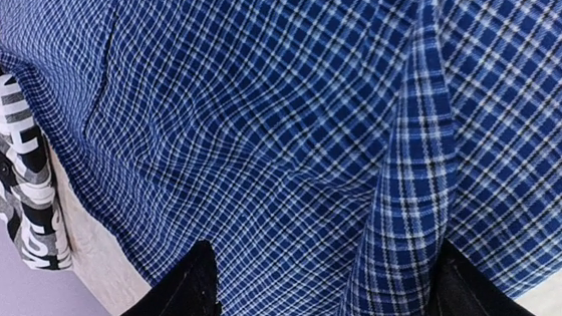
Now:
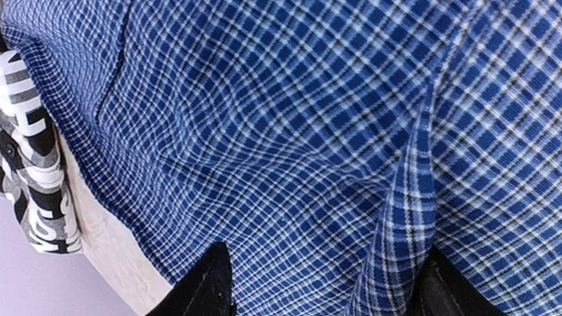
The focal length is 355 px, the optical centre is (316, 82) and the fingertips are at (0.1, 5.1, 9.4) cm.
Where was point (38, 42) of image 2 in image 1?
[31, 67]
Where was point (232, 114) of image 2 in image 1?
[192, 121]
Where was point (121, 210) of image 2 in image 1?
[107, 218]
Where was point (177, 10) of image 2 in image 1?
[148, 37]
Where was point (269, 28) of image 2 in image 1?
[220, 49]
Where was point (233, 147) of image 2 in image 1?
[193, 149]
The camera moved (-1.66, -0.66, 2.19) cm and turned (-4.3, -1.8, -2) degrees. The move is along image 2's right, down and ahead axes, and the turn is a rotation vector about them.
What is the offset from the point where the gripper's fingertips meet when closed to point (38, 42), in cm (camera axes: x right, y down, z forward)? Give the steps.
Match in image 1: (31, 67)
Lens distortion: too large to triangulate
Depth by eye: about 17.4 cm
Right of the camera: about -17.4 cm
Down from the camera: about -2.5 cm
From the fingertips = (right, down, depth) - fingertips = (-17.4, -2.5, 17.4) - (0.1, 5.1, 9.4) = (-17.5, -7.6, 8.0) cm
If I closed now, would that point be between the fingertips? no
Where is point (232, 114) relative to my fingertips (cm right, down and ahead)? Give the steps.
Match in image 1: (192, 121)
Lens distortion: too large to triangulate
Depth by eye: about 10.8 cm
Right of the camera = (x - centre x) * depth / focal length = (232 - 316) * 10.8 / 355 = -2.6 cm
Down from the camera = (y - centre y) * depth / focal length = (114 - 82) * 10.8 / 355 = 1.0 cm
From the fingertips = (right, down, depth) - fingertips = (-2.6, 1.0, 10.8) - (0.1, 5.1, 9.4) = (-2.7, -4.1, 1.4) cm
If I closed now, would that point be between the fingertips? no
